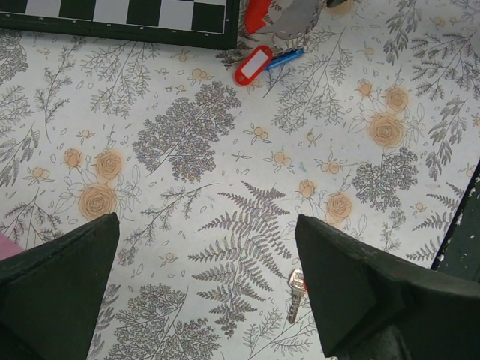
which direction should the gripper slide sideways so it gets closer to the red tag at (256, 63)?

Right.

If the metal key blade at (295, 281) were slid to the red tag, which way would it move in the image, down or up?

Up.

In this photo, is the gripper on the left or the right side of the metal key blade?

Left.

